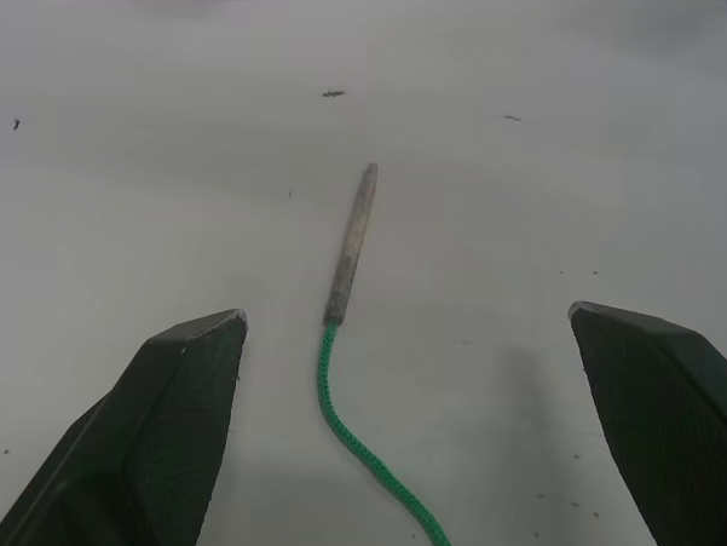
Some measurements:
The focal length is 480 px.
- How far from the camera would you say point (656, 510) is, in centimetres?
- ~7.2 cm.
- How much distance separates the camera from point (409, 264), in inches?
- ~5.1 in.
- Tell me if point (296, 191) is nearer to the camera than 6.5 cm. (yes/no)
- No.
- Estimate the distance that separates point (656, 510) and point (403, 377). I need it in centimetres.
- ~5.6 cm.
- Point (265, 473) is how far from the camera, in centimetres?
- ~9.8 cm.
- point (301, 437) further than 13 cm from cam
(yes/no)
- No.
